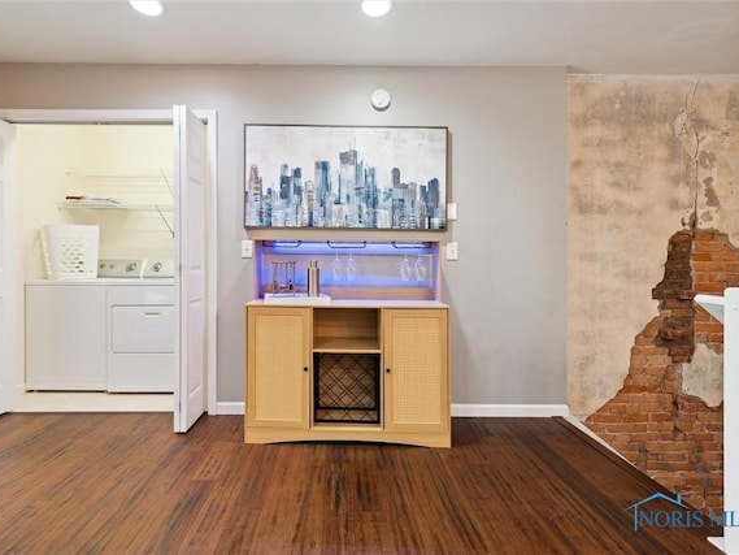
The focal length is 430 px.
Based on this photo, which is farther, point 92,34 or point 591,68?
point 591,68

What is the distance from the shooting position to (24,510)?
177 centimetres

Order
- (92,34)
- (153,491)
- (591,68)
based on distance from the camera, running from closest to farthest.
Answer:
(153,491)
(92,34)
(591,68)

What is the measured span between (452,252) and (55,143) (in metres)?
3.66

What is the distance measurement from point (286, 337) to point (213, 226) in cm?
102

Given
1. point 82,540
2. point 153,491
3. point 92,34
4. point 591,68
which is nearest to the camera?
point 82,540

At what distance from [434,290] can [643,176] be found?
1.72 m

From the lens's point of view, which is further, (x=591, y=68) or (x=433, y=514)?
(x=591, y=68)

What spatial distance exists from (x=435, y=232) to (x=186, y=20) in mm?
1962

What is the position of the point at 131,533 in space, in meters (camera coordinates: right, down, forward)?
(-0.91, 0.98, 1.64)

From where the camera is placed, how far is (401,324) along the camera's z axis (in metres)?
2.50

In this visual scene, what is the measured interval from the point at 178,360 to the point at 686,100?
12.8ft

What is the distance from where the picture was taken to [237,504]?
1.85 metres

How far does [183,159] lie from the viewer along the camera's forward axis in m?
2.57

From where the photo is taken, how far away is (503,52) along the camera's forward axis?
282cm

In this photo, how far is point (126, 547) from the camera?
61.2 inches

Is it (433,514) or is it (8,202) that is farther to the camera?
(8,202)

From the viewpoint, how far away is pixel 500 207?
9.98ft

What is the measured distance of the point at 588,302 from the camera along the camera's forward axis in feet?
10.3

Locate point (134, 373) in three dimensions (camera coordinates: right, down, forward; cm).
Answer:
(-189, 77, 343)

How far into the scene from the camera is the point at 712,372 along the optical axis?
125 inches

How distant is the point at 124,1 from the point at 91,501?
248 centimetres

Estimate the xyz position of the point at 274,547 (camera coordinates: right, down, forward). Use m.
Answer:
(-0.35, 0.98, 1.57)
